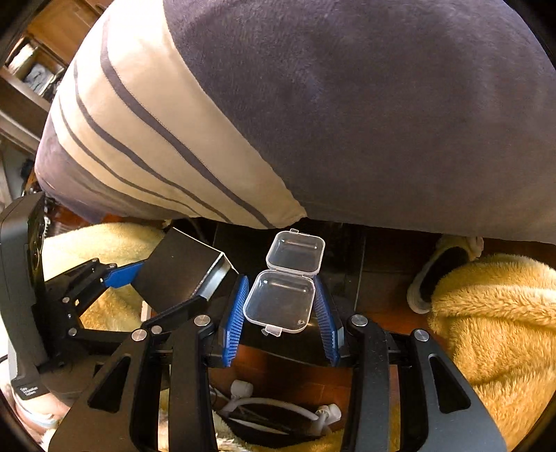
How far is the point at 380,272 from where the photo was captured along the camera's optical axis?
38.4 cm

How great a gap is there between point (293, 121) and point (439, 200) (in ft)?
0.36

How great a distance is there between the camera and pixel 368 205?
15.3 centimetres

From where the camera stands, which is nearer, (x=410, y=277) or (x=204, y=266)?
(x=204, y=266)

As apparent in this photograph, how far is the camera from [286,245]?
0.478 feet

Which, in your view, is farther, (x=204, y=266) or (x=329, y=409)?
(x=329, y=409)

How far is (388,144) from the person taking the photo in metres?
0.08

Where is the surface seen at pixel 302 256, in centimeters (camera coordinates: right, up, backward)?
(1.6, -1.7, -13.8)

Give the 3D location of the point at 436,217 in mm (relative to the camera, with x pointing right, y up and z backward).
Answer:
(129, 10, -141)

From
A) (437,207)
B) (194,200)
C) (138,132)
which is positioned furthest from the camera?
(194,200)

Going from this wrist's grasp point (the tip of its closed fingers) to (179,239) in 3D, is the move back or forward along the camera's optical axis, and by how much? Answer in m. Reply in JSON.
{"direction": "forward", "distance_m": 0.040}

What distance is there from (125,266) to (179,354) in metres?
0.14

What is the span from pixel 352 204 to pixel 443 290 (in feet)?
0.63

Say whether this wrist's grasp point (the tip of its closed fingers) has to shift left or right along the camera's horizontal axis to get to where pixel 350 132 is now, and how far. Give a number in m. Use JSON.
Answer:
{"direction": "right", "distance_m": 0.030}

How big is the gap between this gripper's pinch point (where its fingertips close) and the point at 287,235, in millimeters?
37

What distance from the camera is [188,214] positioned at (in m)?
0.28

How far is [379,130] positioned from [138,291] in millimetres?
202

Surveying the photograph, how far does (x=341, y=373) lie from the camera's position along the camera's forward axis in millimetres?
364

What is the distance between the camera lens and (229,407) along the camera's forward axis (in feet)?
1.11

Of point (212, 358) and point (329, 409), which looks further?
point (329, 409)

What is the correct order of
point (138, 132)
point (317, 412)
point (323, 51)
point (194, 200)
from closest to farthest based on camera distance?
1. point (323, 51)
2. point (138, 132)
3. point (194, 200)
4. point (317, 412)

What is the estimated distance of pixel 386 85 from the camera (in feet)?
0.17

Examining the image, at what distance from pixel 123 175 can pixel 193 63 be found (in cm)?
14.8

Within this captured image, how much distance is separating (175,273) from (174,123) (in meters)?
0.11

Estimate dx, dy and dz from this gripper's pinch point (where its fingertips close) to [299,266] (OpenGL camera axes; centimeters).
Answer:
(1.2, 1.3, -0.4)

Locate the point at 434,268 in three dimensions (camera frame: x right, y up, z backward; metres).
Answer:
(0.291, -0.073, -0.318)

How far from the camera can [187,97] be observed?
7.5 centimetres
